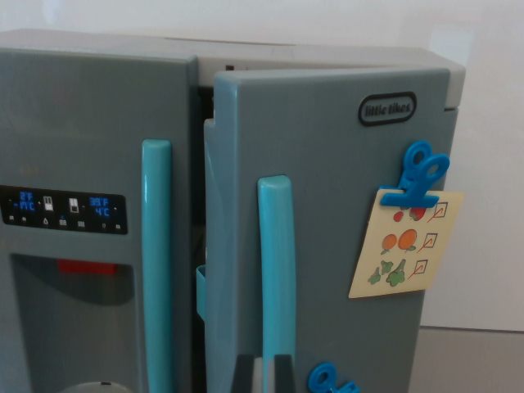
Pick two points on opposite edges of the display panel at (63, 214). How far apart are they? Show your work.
Real span ≈ 2.7 cm
Opposite edges: (62, 229), (65, 190)
Span in pixels = √((65 - 62)² + (229 - 190)²) = 39 px
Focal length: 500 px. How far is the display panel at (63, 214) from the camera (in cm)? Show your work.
Distance from the camera = focal length · real span / span in pixels = 500 · 2.7 / 39 = 34.6 cm
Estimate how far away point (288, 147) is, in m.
0.27
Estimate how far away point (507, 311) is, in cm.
69.9
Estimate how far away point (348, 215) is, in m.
0.31
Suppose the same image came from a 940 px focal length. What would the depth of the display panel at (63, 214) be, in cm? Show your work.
Distance from the camera = focal length · real span / span in pixels = 940 · 2.7 / 39 = 65.1 cm
